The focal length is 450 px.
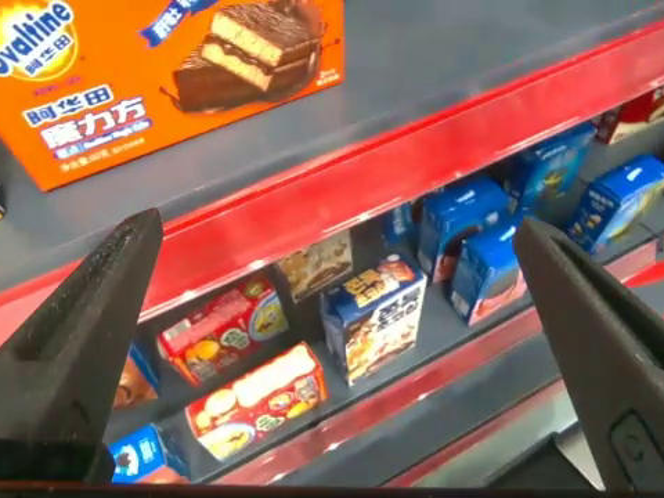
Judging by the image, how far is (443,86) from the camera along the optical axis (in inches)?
9.38

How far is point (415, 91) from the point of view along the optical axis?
0.781 ft

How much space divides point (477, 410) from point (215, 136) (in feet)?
2.350

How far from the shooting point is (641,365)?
0.083 metres

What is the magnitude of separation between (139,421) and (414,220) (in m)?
0.426

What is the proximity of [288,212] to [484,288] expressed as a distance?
35.4cm

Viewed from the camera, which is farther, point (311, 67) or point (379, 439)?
point (379, 439)

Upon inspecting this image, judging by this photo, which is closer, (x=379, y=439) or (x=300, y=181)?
(x=300, y=181)

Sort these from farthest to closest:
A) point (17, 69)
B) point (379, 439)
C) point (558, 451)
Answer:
1. point (379, 439)
2. point (558, 451)
3. point (17, 69)

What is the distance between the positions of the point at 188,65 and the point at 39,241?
10.2cm

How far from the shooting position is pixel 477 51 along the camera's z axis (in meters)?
0.262

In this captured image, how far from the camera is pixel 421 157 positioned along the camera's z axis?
0.760 feet

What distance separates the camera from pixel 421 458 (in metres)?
0.726

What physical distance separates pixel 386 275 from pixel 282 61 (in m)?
0.266

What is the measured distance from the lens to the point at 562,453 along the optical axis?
0.855ft

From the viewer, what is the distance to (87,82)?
18.2 cm

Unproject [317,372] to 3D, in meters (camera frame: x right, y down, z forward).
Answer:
(-0.016, 0.128, 0.467)

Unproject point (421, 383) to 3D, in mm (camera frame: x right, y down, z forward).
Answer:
(105, 160, 541)

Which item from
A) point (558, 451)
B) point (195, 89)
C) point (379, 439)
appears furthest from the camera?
point (379, 439)

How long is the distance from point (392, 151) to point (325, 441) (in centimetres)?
40.3

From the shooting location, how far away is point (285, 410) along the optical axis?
479mm

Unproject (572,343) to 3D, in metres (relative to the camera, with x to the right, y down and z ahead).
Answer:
(0.053, 0.021, 0.104)

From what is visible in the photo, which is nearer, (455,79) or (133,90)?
(133,90)
